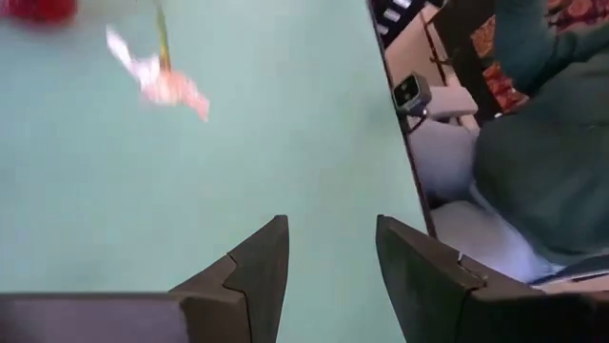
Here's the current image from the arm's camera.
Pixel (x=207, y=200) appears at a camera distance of 26.3 cm.
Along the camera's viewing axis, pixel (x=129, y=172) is 24.2 cm out.
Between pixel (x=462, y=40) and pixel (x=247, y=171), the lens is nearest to pixel (x=247, y=171).
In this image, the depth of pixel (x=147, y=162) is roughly 25.2 cm.
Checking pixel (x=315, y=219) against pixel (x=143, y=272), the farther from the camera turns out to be pixel (x=315, y=219).
